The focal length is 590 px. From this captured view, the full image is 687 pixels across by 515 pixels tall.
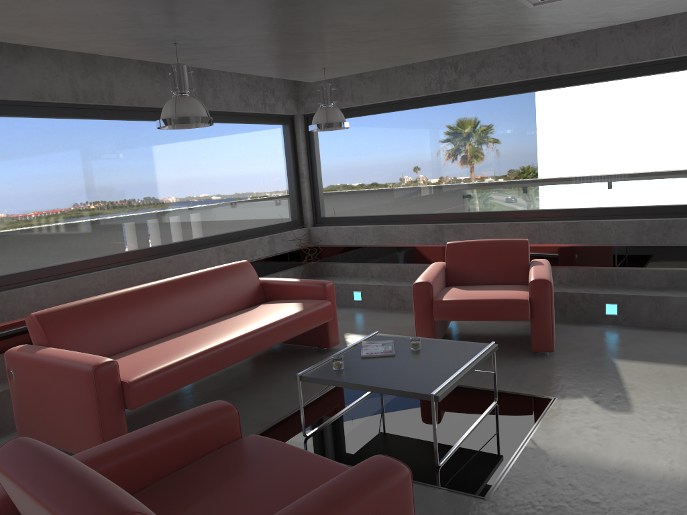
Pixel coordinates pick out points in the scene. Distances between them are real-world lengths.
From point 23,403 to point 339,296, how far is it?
407 cm

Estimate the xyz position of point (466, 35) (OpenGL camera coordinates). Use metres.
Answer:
(0.96, 1.73, -4.62)

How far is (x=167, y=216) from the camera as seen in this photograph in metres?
6.19

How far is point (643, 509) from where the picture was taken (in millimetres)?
2782

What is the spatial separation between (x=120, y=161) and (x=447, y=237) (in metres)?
3.64

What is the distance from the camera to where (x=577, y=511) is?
2.81m

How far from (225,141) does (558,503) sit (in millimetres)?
5327

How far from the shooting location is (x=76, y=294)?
17.0 ft

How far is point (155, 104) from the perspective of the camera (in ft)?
19.3

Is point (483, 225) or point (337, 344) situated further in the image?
point (483, 225)

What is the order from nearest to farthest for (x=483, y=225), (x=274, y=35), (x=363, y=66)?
(x=274, y=35)
(x=363, y=66)
(x=483, y=225)

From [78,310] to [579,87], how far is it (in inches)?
203

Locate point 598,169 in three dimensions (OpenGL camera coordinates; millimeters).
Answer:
(2620, 901, -6121)

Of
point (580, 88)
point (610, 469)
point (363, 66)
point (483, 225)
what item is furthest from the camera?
point (483, 225)

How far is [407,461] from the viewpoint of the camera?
3426 mm

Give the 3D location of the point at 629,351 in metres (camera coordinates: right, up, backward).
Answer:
(2.38, -0.78, -4.95)

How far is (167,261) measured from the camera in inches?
237

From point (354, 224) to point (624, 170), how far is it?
10.6 ft

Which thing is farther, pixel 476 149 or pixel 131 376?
pixel 476 149

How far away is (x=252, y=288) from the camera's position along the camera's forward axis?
19.0 feet

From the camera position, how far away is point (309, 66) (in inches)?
211

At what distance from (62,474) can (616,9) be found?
4.39 metres

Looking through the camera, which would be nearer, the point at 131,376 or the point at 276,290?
the point at 131,376
